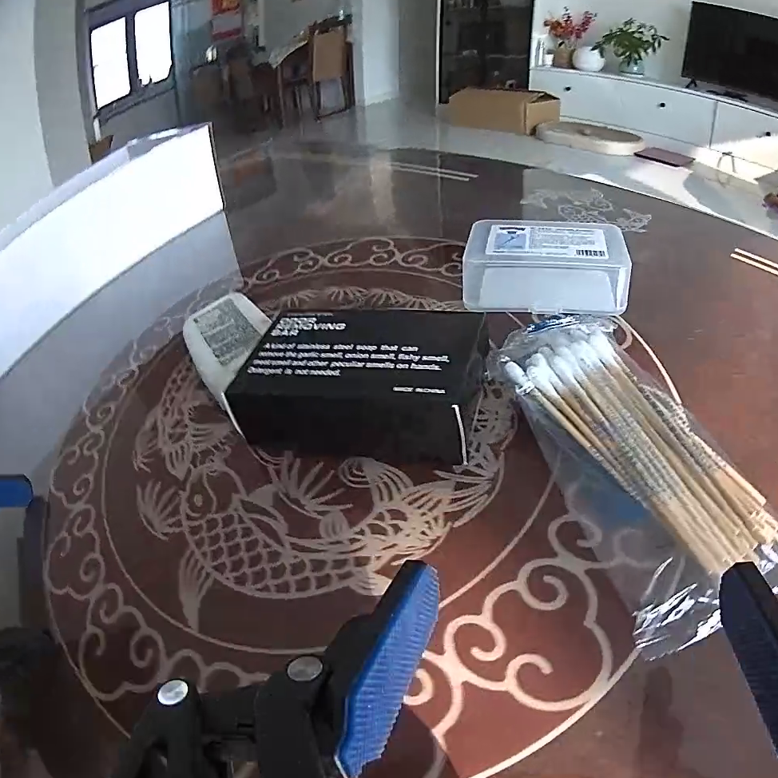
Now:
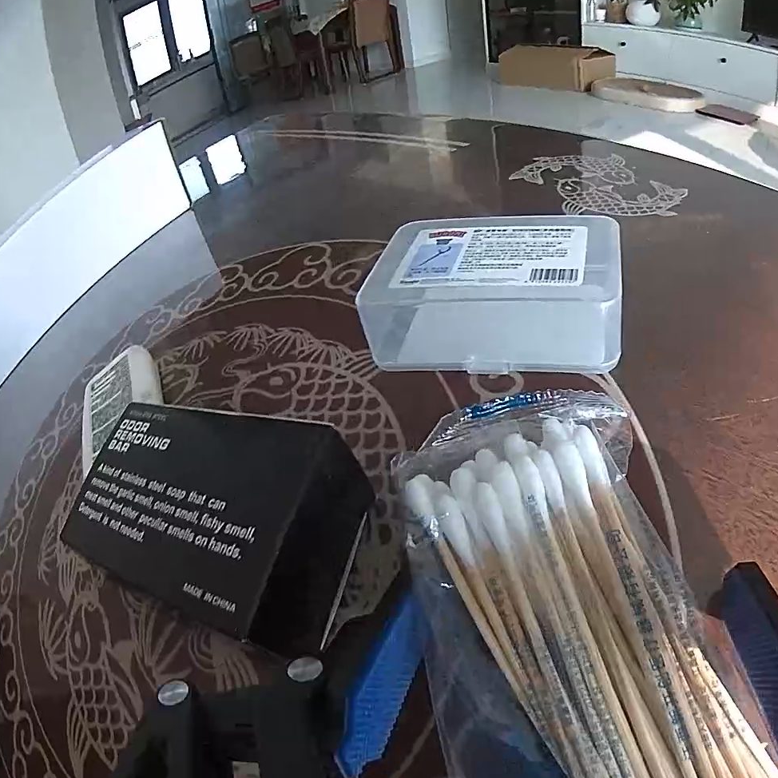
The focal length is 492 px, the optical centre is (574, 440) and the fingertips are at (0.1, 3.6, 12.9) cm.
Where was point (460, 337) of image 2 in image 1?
[530, 288]
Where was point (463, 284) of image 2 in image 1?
[534, 255]
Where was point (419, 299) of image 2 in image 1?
[508, 262]
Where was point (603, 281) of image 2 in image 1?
[620, 257]
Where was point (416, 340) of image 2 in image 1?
[502, 289]
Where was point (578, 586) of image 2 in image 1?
[621, 398]
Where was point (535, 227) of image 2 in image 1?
[569, 228]
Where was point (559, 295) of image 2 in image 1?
[595, 264]
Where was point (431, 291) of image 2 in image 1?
[515, 258]
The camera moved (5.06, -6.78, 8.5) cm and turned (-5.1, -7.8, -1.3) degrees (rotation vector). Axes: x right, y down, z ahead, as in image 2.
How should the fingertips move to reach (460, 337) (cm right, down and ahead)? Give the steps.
In image 1: (530, 288)
Lens distortion: small
Without the rotation = (530, 288) rotated by (5.1, 7.8, 1.3) degrees = (601, 239)
Parallax in x = 601 − 460 = 141 px
Pixels from centre = 601 − 574 = 27 px
Depth = (focal length × move right − pixels from centre × move ahead) / parallax = (492 × 5.06 − 27 × 8.5) / 141 = (2489.52 − 229.5) / 141 = 2260.02 / 141 = 16.0 cm
Right of the camera ≈ -3.8 cm
Down from the camera ≈ -3.5 cm
Offset = (right, down, depth) − fingertips = (-3.8, -3.5, 16.0) − (0.1, 3.6, 12.9) = (-3.9, -7.1, 3.1) cm
Would closing now pinch that exact spot? no
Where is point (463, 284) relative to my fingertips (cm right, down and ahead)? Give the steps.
In image 1: (534, 255)
Lens distortion: small
Without the rotation = (534, 255) rotated by (5.1, 7.8, 1.3) degrees = (606, 203)
Parallax in x = 606 − 463 = 143 px
Pixels from centre = 606 − 574 = 32 px
Depth = (focal length × move right − pixels from centre × move ahead) / parallax = (492 × 5.06 − 32 × 8.5) / 143 = (2489.52 − 272) / 143 = 2217.52 / 143 = 15.5 cm
Right of the camera ≈ -3.7 cm
Down from the camera ≈ -5.2 cm
Offset = (right, down, depth) − fingertips = (-3.7, -5.2, 15.5) − (0.1, 3.6, 12.9) = (-3.8, -8.8, 2.6) cm
Would closing now pinch that exact spot? no
